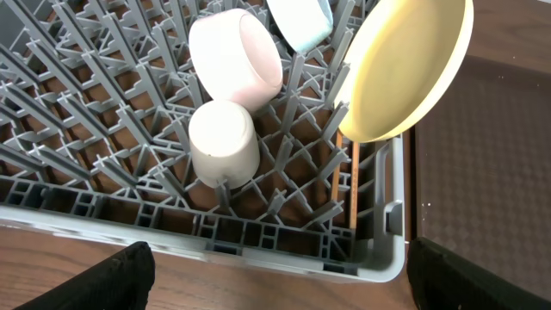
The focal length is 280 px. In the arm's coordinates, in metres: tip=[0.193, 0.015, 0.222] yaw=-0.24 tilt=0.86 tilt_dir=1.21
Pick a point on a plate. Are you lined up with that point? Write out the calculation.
Plate: pixel (405, 70)
Spot straight below the gripper: (252, 263)
Error right in the picture ≈ 0.151 m
Error up in the picture ≈ 0.191 m
Picture right, in the arm's axes = (cos(yaw), sin(yaw)) = (cos(-0.24), sin(-0.24)) = (0.971, -0.238)
Picture up, in the arm's axes = (-sin(yaw), cos(yaw)) = (0.238, 0.971)
Move = error right × picture right + error up × picture up = 0.151 × (0.971, -0.238) + 0.191 × (0.238, 0.971) = (0.192, 0.150) m
New position = tip + move = (0.193, 0.015) + (0.192, 0.150) = (0.385, 0.165) m
Length of the move = √(0.192² + 0.150²) = 0.244 m
Lined up (within 0.02 m)? 0.244 ≥ 0.02, so no
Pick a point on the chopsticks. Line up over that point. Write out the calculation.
Chopsticks: pixel (353, 186)
Spot straight below the gripper: (252, 263)
Error right in the picture ≈ 0.121 m
Error up in the picture ≈ 0.089 m
Picture right, in the arm's axes = (cos(yaw), sin(yaw)) = (cos(-0.24), sin(-0.24)) = (0.971, -0.238)
Picture up, in the arm's axes = (-sin(yaw), cos(yaw)) = (0.238, 0.971)
Move = error right × picture right + error up × picture up = 0.121 × (0.971, -0.238) + 0.089 × (0.238, 0.971) = (0.139, 0.058) m
New position = tip + move = (0.193, 0.015) + (0.139, 0.058) = (0.332, 0.073) m
Length of the move = √(0.139² + 0.058²) = 0.151 m
Lined up to begin with (within 0.02 m)? 0.151 ≥ 0.02, so no
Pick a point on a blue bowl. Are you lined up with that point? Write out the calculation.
Blue bowl: pixel (300, 21)
Spot straight below the gripper: (252, 263)
Error right in the picture ≈ 0.045 m
Error up in the picture ≈ 0.266 m
Picture right, in the arm's axes = (cos(yaw), sin(yaw)) = (cos(-0.24), sin(-0.24)) = (0.971, -0.238)
Picture up, in the arm's axes = (-sin(yaw), cos(yaw)) = (0.238, 0.971)
Move = error right × picture right + error up × picture up = 0.045 × (0.971, -0.238) + 0.266 × (0.238, 0.971) = (0.107, 0.248) m
New position = tip + move = (0.193, 0.015) + (0.107, 0.248) = (0.300, 0.263) m
Length of the move = √(0.107² + 0.248²) = 0.270 m
Lined up (within 0.02 m)? 0.270 ≥ 0.02, so no
